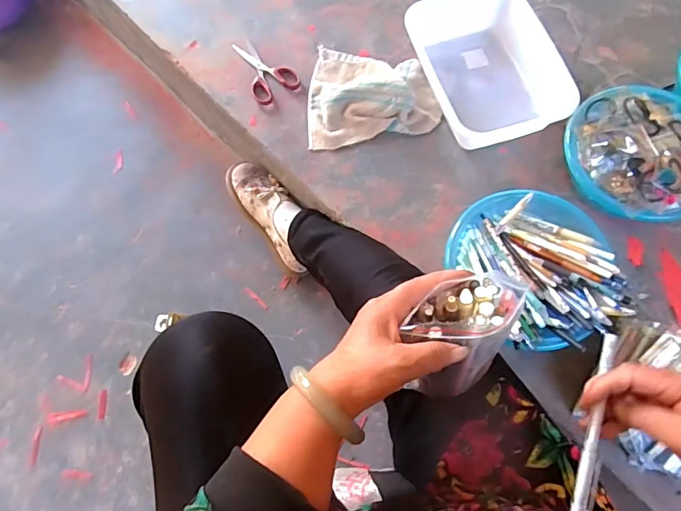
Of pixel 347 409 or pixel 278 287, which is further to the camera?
pixel 278 287

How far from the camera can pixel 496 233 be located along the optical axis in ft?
2.110

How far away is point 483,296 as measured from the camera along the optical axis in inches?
13.18

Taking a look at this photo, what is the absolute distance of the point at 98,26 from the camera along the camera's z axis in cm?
111.5

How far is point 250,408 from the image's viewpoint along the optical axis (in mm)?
409

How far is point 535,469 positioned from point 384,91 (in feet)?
1.945

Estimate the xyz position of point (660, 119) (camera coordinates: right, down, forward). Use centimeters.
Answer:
(48.1, -20.4, 66.9)

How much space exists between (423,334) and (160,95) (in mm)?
934

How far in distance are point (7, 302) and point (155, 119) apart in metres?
0.465

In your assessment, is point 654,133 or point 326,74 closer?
point 654,133

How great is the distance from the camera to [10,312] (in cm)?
86.3

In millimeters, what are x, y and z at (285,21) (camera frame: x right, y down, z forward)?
(-102, -437, 872)

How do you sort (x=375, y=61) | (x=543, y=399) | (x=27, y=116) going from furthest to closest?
(x=27, y=116), (x=375, y=61), (x=543, y=399)

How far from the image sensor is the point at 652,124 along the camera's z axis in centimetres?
66.9

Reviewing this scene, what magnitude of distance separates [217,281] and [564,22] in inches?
32.19

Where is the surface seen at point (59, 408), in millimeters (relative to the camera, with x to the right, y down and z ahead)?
(-495, 272, 813)

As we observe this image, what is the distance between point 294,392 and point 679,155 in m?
0.650

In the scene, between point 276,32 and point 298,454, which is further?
point 276,32

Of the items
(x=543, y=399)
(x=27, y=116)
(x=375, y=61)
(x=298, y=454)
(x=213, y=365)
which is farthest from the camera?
(x=27, y=116)

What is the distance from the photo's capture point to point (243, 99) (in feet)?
2.664

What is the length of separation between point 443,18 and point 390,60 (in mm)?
114

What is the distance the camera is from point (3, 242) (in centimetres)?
90.9

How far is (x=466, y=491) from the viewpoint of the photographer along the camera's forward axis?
0.367 meters
